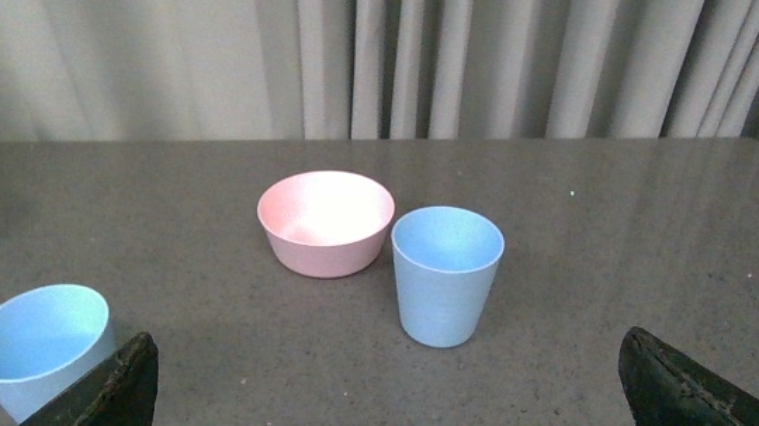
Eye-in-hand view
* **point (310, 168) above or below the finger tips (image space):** above
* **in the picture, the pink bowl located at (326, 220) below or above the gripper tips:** above
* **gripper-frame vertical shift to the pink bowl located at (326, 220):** down 203 mm
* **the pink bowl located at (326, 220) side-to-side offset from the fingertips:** left 23 mm
